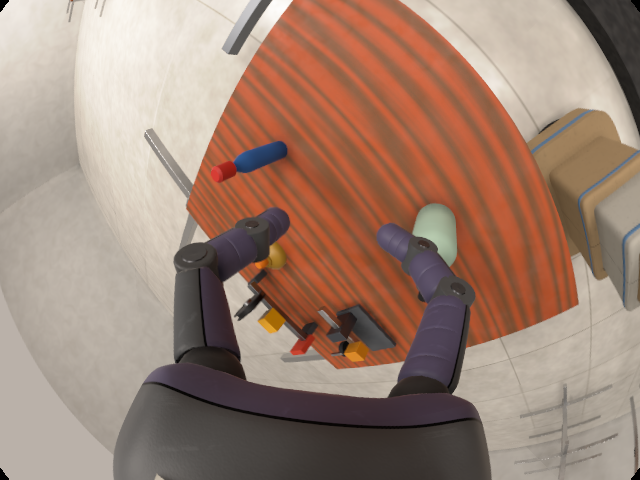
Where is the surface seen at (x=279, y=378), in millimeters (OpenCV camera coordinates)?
(-692, 2366, 3528)

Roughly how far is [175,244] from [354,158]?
305.4 cm

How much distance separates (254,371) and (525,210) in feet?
16.062

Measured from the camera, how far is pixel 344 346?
543mm

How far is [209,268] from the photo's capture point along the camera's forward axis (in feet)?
0.277

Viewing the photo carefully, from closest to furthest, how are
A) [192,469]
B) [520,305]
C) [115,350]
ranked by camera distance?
[192,469] < [520,305] < [115,350]

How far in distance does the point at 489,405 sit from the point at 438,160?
2727 mm

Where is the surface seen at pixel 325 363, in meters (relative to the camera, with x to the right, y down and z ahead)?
(0.061, 1.374, 2.389)

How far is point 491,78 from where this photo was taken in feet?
2.033

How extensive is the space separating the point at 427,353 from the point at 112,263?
7689mm

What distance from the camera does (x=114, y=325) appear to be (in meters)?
4.284

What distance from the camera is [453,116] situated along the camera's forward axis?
0.264 meters

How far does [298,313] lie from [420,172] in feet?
1.737

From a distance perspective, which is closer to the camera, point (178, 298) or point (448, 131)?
point (178, 298)

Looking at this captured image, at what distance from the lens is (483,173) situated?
281 mm

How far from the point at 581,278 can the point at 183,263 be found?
5.491 ft

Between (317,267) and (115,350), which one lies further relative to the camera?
(115,350)

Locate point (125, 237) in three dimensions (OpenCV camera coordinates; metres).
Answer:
(-4.692, -0.060, 4.360)

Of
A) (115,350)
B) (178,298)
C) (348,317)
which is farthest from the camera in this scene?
(115,350)

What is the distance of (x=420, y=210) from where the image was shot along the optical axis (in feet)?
1.179

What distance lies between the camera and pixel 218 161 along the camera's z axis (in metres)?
0.520

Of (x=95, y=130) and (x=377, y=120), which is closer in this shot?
(x=377, y=120)

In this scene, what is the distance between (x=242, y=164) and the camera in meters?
0.338
